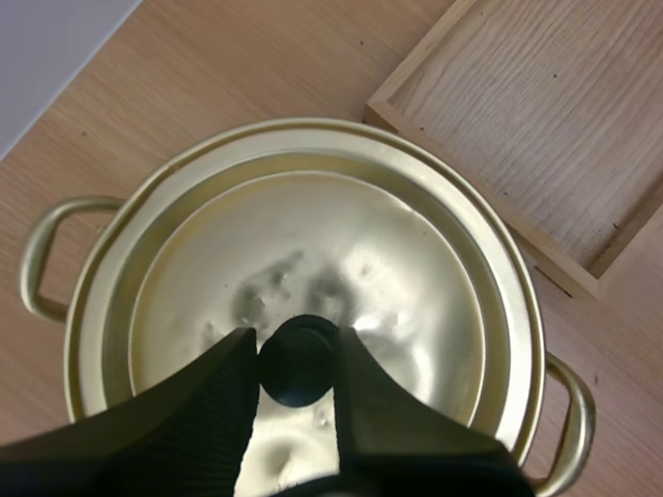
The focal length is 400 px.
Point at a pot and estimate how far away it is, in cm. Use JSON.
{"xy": [280, 220], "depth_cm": 15.0}
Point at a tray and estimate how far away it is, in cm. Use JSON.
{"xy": [535, 95], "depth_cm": 22.7}
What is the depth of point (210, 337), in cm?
14.6
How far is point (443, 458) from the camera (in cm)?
5.1
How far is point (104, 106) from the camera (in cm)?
23.6
